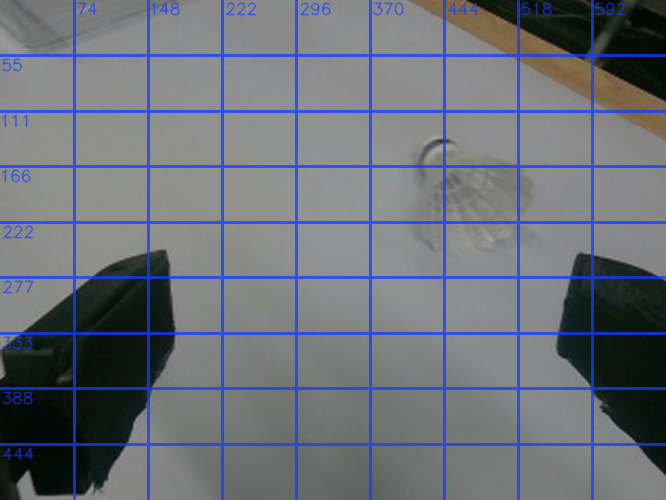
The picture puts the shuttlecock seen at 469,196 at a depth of 11.3 inches.
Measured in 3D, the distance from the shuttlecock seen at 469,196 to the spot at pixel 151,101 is 8.9 inches.
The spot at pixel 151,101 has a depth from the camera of 12.3 inches.
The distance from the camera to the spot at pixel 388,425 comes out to 8.2 inches.
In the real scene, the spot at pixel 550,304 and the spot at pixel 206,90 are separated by 10.6 inches, point to point.
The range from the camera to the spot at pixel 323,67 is 14.2 inches.
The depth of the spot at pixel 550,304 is 10.1 inches.
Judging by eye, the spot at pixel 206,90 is 12.8 inches from the camera.
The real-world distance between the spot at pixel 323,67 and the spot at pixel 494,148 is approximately 5.8 inches.
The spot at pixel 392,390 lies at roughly 8.5 inches from the camera.
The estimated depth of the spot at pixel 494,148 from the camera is 13.0 inches.
